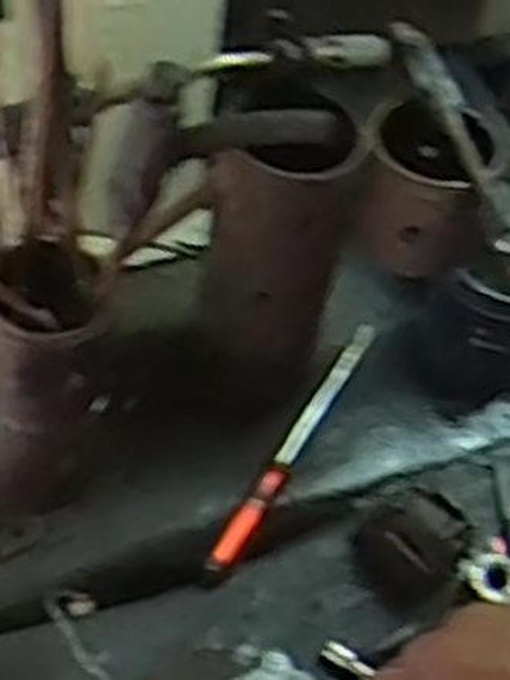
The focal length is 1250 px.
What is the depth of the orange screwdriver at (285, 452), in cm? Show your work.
Edges: (370, 325), (210, 576)
True span across the view ~ 21.0 cm
Apparent span = sqrt((370 - 210)**2 + (576 - 325)**2) = 298 px
Distance from the camera = focal length * true span / apparent span = 1250 * 21.0 / 298 = 88.1 cm
